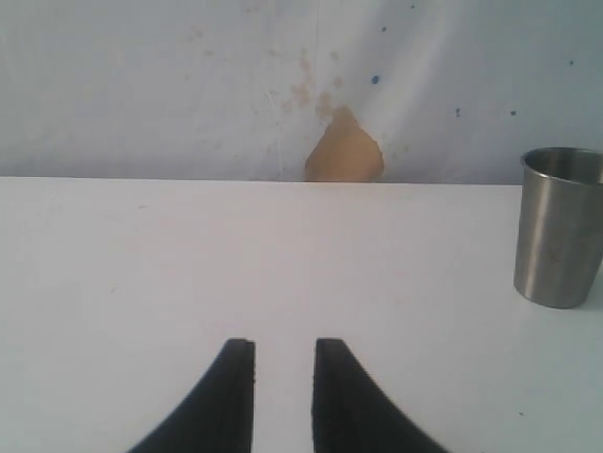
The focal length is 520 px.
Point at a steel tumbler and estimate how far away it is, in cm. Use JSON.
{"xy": [560, 225], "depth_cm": 41.4}
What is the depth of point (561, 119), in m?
0.69
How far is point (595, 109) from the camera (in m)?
0.68
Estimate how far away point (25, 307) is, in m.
0.47
